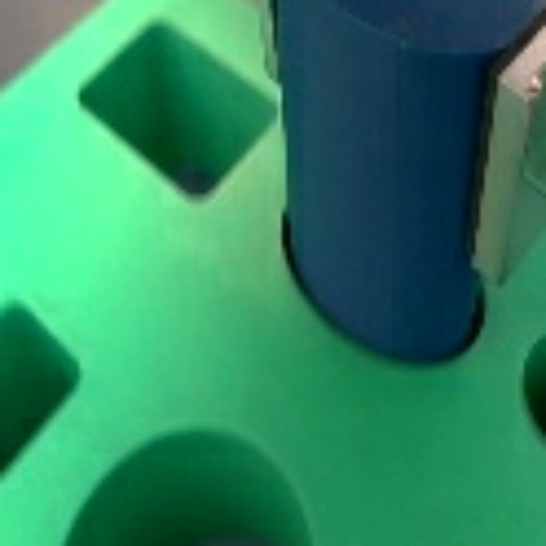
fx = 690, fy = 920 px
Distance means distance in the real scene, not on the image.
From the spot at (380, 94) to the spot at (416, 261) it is 0.03 meters.
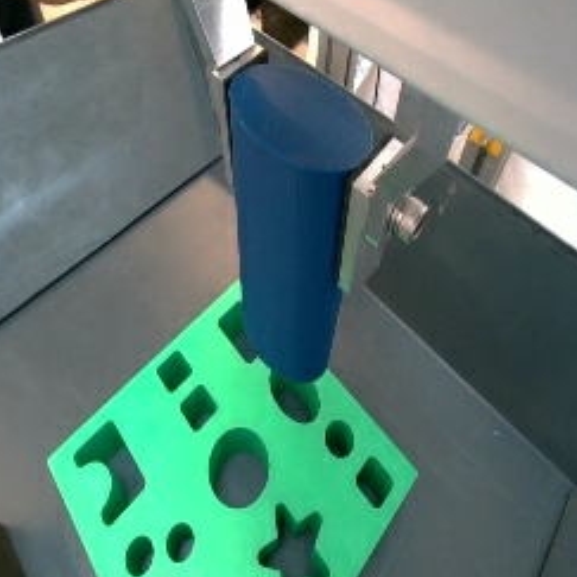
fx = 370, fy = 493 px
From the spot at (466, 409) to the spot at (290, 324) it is 0.34 meters.
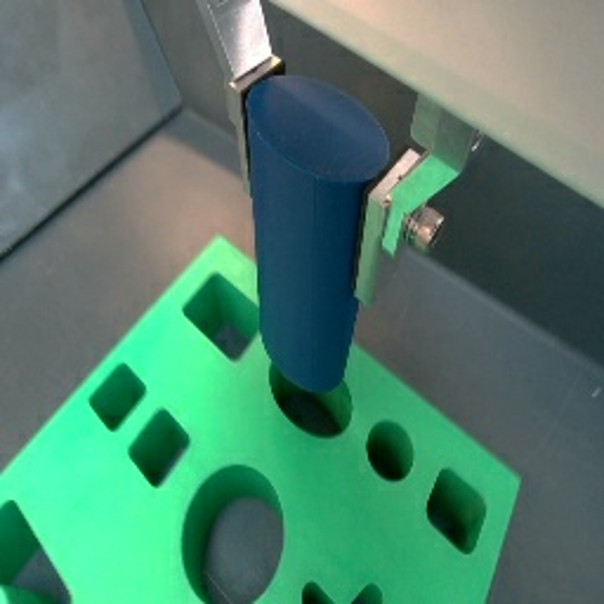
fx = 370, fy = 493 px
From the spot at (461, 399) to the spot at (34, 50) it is 0.47 meters.
